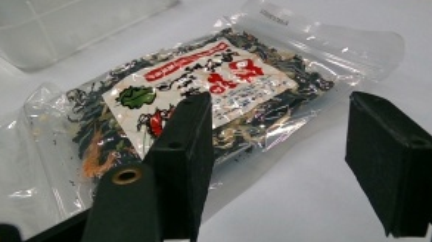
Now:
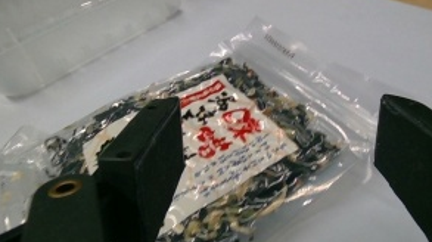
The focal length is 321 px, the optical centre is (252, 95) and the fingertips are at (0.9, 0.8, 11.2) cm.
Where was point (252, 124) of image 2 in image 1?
[255, 70]
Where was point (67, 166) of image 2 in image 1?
[88, 110]
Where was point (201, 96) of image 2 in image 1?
[207, 54]
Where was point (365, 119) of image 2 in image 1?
[355, 60]
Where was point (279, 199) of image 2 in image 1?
[284, 117]
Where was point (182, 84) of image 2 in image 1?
[189, 47]
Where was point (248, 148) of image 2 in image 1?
[254, 86]
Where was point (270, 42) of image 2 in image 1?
[265, 15]
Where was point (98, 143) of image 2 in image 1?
[116, 92]
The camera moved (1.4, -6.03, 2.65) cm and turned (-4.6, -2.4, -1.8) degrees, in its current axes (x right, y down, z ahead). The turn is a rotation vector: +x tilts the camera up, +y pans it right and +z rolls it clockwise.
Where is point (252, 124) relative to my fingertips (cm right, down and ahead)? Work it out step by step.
In image 1: (255, 70)
Lens distortion: small
With the camera's turn undone = (255, 70) rotated by (4.6, 2.4, 1.8) degrees = (270, 44)
Parallax in y = 44 − 124 = -80 px
Pixels from centre = 44 − 95 = -51 px
Depth = (focal length × move down − pixels from centre × move ahead) / parallax = (321 × (-6.03) − (-51) × 2.65) / (-80) = (-1935.63 − (-135.15)) / (-80) = -1800.48 / (-80) = 22.5 cm
Right of the camera = (x − centre x) × depth / focal length = (252 − 252) × 22.5 / 321 = 0.0 cm
Down from the camera = (y − centre y) × depth / focal length = (124 − 95) × 22.5 / 321 = 2.0 cm
From the fingertips = (right, down, depth) − fingertips = (0.0, 2.0, 22.5) − (0.9, 0.8, 11.2) = (-0.9, 1.2, 11.3) cm
Would the fingertips close on that exact spot? no
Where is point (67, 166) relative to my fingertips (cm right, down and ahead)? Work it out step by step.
In image 1: (88, 110)
Lens distortion: small
With the camera's turn undone = (88, 110) rotated by (4.6, 2.4, 1.8) degrees = (105, 79)
Parallax in y = 79 − 166 = -87 px
Pixels from centre = 79 − 95 = -16 px
Depth = (focal length × move down − pixels from centre × move ahead) / parallax = (321 × (-6.03) − (-16) × 2.65) / (-87) = (-1935.63 − (-42.4)) / (-87) = -1893.23 / (-87) = 21.8 cm
Right of the camera = (x − centre x) × depth / focal length = (67 − 252) × 21.8 / 321 = -12.6 cm
Down from the camera = (y − centre y) × depth / focal length = (166 − 95) × 21.8 / 321 = 4.8 cm
From the fingertips = (right, down, depth) − fingertips = (-12.6, 4.8, 21.8) − (0.9, 0.8, 11.2) = (-13.5, 4.0, 10.6) cm
Would the fingertips close on that exact spot? no
